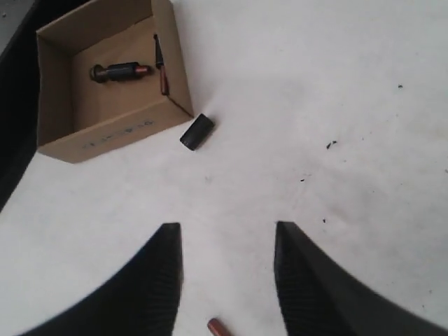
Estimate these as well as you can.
Question: Any idea how wide the black sleeve at (197, 132) is, in centimeters? Answer in a sentence.
Answer: The real width of the black sleeve at (197, 132) is roughly 1.8 cm.

Question: What's the physical length of the black sleeve at (197, 132), in centimeters? Answer in a sentence.
Answer: From one end to the other, the black sleeve at (197, 132) is roughly 3.3 cm.

Question: Estimate the true distance between the black sleeve at (197, 132) and the cardboard box at (106, 136). Answer in centimeters. Answer in a sentence.
Answer: The real-world distance between the black sleeve at (197, 132) and the cardboard box at (106, 136) is approximately 8.9 cm.

